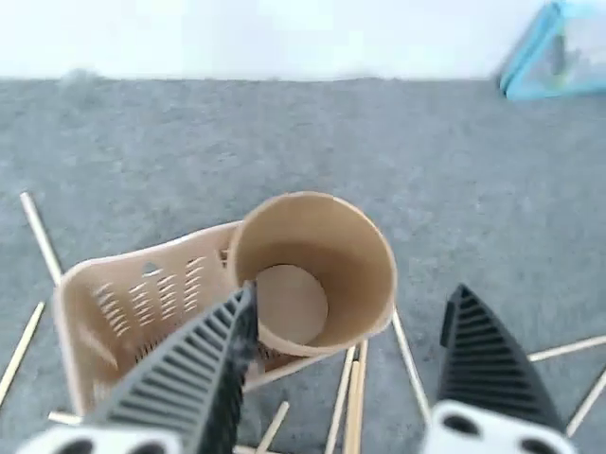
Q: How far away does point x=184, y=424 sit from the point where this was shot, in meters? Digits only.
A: 0.076
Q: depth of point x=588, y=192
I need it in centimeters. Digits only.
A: 48.3
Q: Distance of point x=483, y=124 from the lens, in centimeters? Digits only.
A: 49.3
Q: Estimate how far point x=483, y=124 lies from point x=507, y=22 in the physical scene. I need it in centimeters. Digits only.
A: 11.6
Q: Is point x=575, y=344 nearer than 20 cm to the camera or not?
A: no
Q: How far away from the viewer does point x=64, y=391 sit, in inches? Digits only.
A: 11.8
